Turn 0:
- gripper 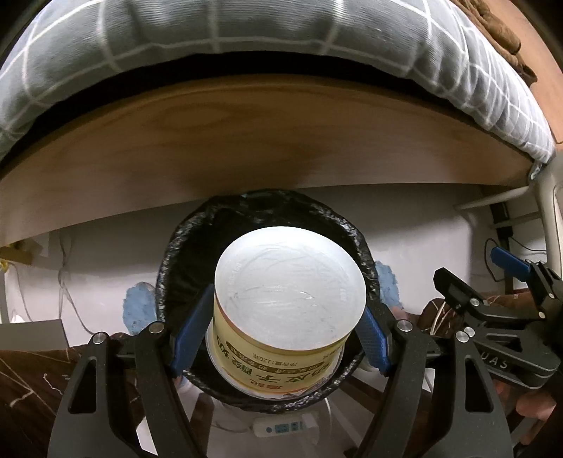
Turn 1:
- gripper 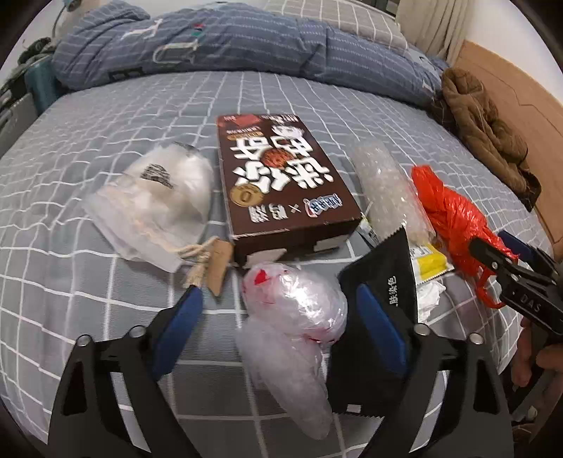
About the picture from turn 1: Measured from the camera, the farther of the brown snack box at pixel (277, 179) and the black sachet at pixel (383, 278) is the brown snack box.
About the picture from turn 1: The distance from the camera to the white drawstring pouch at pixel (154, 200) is 5.5 in.
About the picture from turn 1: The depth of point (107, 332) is 3.9 in.
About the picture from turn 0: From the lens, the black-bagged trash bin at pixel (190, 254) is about 10.1 in away.
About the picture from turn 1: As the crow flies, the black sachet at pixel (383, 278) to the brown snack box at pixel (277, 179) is 3.9 in.
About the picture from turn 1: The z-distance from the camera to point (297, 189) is 5.8 in.
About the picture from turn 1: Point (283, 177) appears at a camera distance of 6.0 in.
